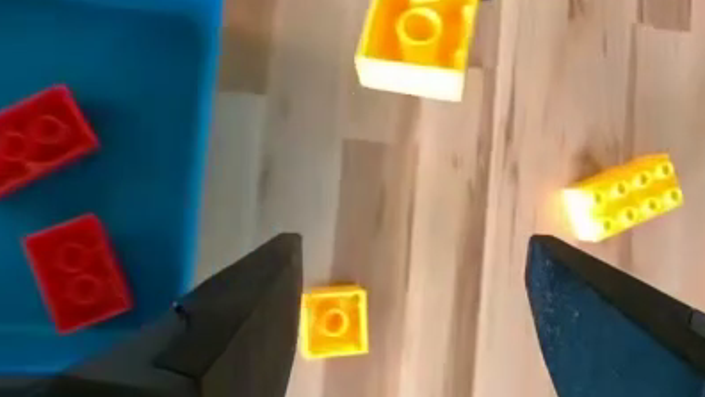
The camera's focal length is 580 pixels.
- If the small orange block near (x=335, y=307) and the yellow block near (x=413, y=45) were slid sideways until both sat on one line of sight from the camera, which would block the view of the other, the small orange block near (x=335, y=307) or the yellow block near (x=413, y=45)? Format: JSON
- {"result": "the yellow block"}
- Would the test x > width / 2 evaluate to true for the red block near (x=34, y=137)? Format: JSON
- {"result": "no"}
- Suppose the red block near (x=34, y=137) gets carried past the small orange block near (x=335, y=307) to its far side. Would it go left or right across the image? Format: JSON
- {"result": "right"}
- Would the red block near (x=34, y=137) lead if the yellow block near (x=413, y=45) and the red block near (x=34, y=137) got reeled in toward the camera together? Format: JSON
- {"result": "no"}
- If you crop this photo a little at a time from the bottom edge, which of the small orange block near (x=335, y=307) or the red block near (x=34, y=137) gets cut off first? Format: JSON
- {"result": "the small orange block"}
